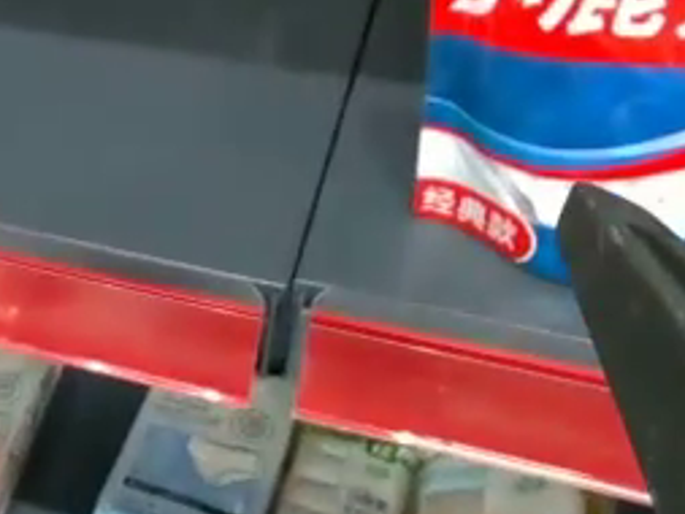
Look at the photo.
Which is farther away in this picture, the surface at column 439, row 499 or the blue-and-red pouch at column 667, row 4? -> surface at column 439, row 499
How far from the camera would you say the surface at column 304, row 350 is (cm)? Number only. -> 29.9
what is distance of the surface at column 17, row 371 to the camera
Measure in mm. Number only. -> 715
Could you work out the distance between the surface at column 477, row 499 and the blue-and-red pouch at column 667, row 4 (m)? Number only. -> 0.472
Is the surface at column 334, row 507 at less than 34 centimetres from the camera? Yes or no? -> No.
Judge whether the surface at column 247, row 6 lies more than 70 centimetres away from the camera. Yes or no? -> No.
